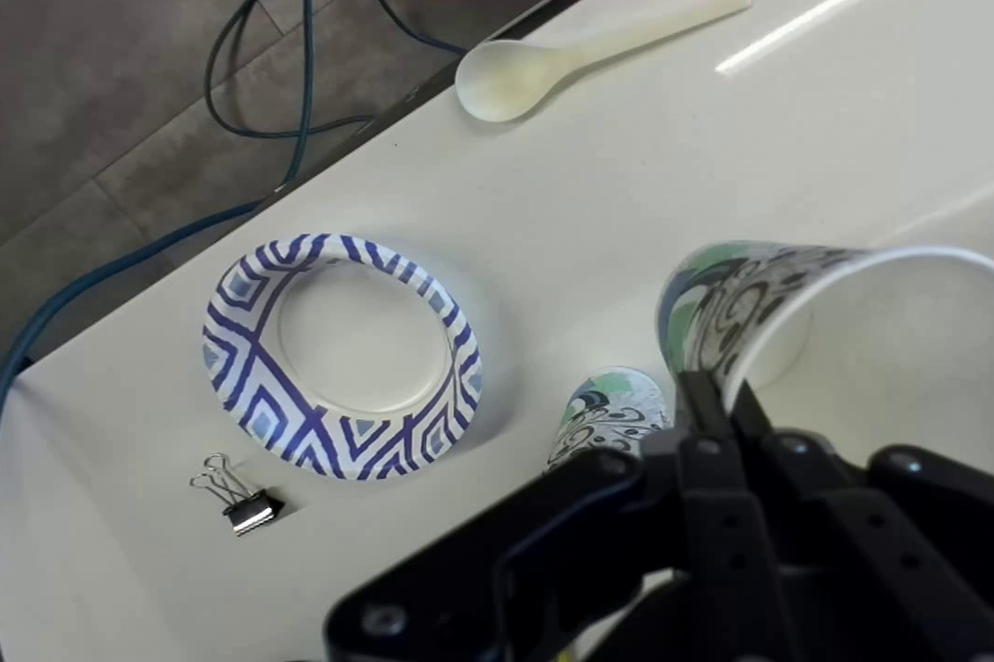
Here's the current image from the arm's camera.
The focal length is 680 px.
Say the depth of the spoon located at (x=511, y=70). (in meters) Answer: It's 0.331 meters away.
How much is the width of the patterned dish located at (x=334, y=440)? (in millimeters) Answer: Best guess: 149 millimeters.
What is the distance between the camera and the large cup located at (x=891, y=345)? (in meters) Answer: 0.199 meters.
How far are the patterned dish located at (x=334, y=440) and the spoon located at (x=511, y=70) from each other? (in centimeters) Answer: I get 23.9 centimeters.
